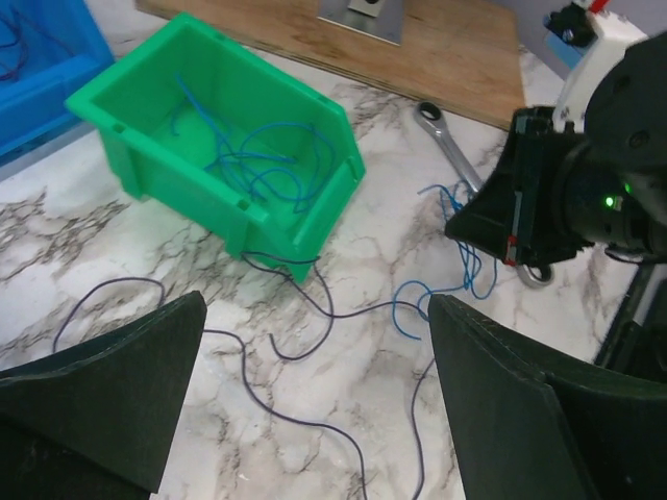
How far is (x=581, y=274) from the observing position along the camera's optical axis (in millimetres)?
422

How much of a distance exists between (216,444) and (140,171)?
19.0 cm

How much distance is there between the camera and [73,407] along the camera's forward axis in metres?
0.074

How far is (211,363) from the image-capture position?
0.925ft

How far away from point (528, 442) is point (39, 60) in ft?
1.388

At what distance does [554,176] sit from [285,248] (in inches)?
6.74

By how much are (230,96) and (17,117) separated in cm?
14.7

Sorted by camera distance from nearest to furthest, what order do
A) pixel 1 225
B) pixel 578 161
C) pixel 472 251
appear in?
pixel 578 161 < pixel 1 225 < pixel 472 251

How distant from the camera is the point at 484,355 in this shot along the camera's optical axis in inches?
3.87

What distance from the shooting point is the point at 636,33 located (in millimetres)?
224

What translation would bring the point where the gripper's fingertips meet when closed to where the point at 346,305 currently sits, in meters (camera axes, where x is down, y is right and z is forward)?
(0.022, 0.015, 0.181)

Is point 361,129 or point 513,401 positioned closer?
point 513,401

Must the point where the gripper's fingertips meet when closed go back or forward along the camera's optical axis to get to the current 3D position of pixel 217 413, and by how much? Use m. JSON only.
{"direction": "forward", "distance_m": 0.121}

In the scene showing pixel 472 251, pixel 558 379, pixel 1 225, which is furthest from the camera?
pixel 472 251

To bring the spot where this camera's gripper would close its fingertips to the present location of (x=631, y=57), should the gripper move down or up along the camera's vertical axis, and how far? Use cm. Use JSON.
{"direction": "up", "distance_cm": 9.3}

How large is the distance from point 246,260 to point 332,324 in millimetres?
83

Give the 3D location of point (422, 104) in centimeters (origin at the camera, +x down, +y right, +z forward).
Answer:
(-16.4, 9.4, 44.3)

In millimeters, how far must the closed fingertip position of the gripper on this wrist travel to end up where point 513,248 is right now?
164

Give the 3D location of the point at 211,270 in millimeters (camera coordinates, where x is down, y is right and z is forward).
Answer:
(12, -95, 309)

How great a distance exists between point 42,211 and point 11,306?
70 mm

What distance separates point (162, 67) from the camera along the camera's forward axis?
0.293 metres

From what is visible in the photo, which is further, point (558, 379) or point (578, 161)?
point (578, 161)

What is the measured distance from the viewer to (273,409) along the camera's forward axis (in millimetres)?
282

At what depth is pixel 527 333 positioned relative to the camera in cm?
37.1

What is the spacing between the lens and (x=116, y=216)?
0.997ft

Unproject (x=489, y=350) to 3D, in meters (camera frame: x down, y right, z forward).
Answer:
(0.022, 0.036, 0.095)

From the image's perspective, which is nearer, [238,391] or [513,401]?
[513,401]
